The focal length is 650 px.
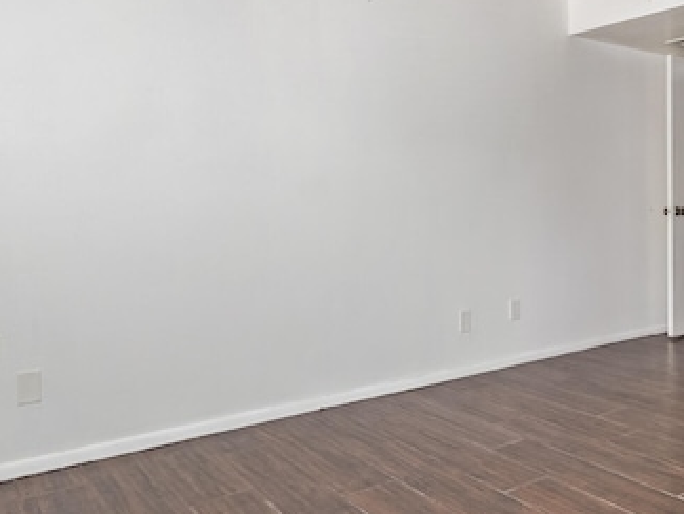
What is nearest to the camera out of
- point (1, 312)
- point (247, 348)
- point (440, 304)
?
point (1, 312)

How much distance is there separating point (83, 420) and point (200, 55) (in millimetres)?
1659

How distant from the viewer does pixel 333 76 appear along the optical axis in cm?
337

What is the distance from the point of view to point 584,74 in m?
4.40

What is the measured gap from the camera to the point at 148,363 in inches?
117

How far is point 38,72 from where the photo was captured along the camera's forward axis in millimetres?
2675

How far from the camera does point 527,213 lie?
416 centimetres

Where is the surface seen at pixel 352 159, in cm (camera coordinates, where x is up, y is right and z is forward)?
(53, 6, 345)

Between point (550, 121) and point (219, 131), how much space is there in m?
2.30

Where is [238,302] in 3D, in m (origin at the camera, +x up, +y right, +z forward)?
(-0.21, -0.48, 3.17)

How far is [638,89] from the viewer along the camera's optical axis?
15.4 ft

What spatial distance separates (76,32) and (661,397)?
3316mm

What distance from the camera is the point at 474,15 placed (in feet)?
12.6

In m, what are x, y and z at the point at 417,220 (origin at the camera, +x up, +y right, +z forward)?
(0.22, 0.44, 3.70)

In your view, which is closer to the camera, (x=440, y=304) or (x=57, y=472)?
(x=57, y=472)

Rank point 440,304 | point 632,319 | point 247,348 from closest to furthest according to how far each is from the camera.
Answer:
point 247,348
point 440,304
point 632,319

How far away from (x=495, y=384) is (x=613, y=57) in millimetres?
2562

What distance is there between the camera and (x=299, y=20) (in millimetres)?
3240

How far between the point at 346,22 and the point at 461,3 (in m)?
0.86

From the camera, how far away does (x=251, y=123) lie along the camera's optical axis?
314 centimetres

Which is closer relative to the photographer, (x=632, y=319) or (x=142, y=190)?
(x=142, y=190)

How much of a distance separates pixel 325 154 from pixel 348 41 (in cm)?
62
